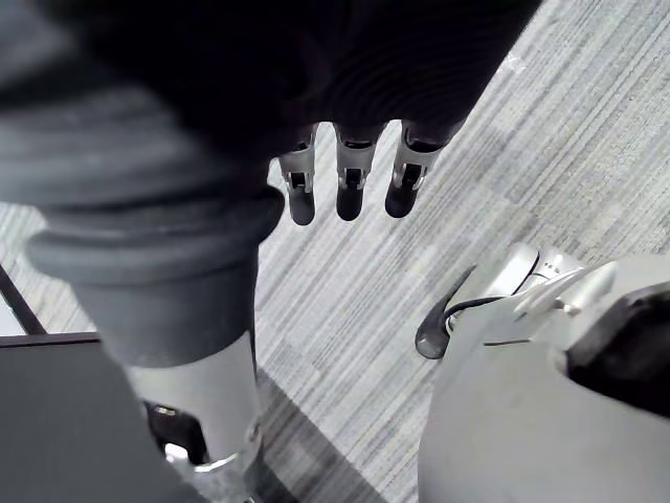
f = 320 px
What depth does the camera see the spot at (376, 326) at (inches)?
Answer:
23.6 inches.
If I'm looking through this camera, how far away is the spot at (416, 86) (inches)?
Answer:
2.8 inches.
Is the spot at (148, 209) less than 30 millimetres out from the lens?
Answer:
No.
